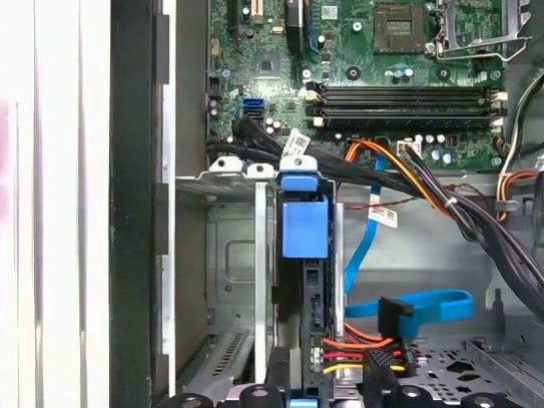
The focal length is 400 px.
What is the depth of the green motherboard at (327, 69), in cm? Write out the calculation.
True size ~ 24.5 cm
Edges: (209, 69), (502, 69)
Size in the image = 502 - 209 = 293 px
Distance from the camera = focal length * true size / size in the image = 400 * 24.5 / 293 = 33.4 cm
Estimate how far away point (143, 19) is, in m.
0.173
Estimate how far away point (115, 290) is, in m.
0.171
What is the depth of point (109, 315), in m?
0.171
